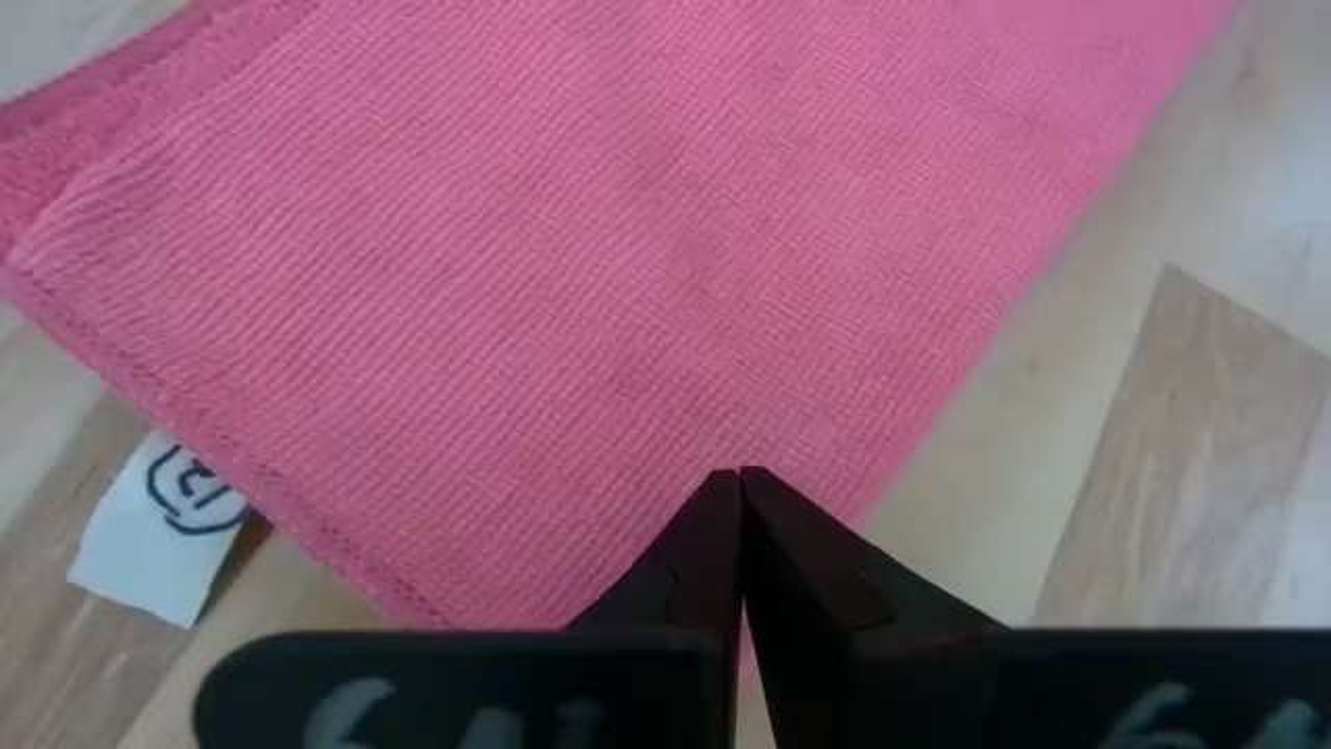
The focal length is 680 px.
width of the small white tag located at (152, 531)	2.3 cm
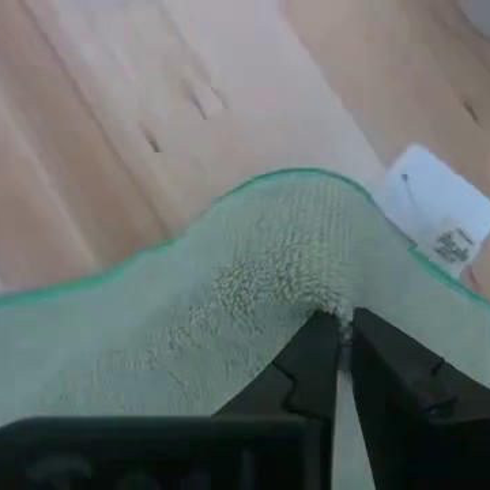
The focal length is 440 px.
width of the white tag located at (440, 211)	3.5 cm
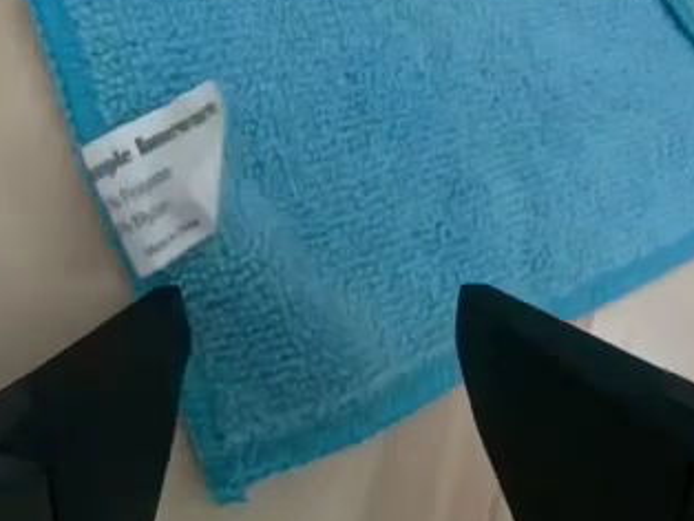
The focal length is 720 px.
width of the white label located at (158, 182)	2.1 cm
